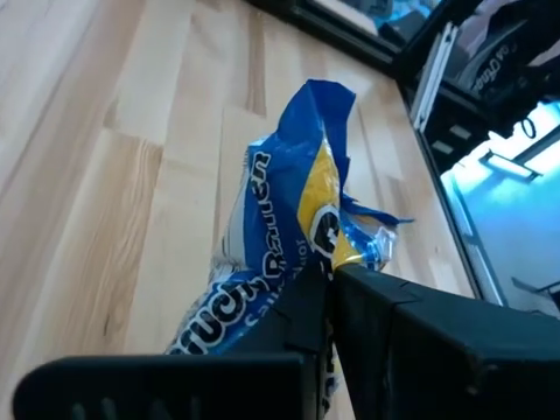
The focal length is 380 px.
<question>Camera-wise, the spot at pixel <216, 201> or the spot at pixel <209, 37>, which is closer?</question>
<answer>spot at pixel <216, 201></answer>
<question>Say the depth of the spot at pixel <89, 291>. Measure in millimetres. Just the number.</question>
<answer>206</answer>
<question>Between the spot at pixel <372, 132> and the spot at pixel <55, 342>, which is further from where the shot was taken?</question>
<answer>spot at pixel <372, 132></answer>
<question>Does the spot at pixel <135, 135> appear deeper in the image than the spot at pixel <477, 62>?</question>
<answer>No</answer>
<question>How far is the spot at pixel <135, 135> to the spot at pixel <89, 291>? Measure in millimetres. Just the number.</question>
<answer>127</answer>
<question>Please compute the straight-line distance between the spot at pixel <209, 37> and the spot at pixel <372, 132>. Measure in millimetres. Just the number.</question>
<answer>224</answer>
